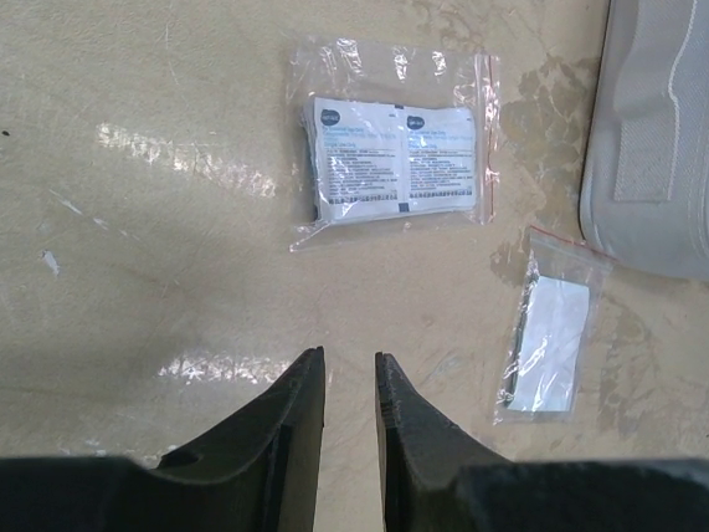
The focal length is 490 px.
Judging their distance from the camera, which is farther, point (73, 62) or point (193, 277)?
point (193, 277)

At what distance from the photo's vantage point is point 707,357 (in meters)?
0.476

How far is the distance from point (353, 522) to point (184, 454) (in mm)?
200

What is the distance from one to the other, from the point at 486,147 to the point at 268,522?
244 mm

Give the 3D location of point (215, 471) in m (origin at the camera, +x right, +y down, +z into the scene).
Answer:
(-0.019, 0.028, 0.065)

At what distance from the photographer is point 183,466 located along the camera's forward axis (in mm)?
67

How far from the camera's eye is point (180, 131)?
0.600 feet

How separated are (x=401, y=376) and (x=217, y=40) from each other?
0.146 m

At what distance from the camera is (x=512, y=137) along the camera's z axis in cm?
28.1

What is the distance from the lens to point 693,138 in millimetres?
261

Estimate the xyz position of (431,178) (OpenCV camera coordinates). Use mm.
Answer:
(38, -43, 239)

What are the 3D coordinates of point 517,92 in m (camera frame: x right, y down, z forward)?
(0.095, -0.101, 0.280)

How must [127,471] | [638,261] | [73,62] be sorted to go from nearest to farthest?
[127,471] → [73,62] → [638,261]

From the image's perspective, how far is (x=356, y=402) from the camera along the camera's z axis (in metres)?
0.238

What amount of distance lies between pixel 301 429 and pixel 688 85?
0.293 meters

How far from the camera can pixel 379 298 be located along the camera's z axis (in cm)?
24.0

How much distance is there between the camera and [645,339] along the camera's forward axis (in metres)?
0.396

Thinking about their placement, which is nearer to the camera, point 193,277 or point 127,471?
point 127,471

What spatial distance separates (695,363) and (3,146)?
56.1cm

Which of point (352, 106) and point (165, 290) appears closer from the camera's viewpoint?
point (165, 290)

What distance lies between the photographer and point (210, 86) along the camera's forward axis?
0.613ft

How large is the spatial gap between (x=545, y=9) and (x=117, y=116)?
0.249 meters

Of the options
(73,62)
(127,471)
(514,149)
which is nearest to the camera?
(127,471)
